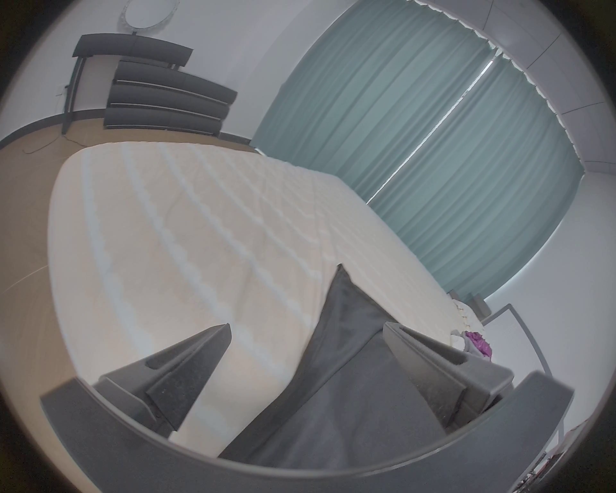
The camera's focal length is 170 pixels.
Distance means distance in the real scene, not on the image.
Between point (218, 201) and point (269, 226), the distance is 9.9cm.
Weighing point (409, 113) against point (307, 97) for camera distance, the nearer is point (409, 113).
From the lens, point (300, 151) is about 169.7cm away.
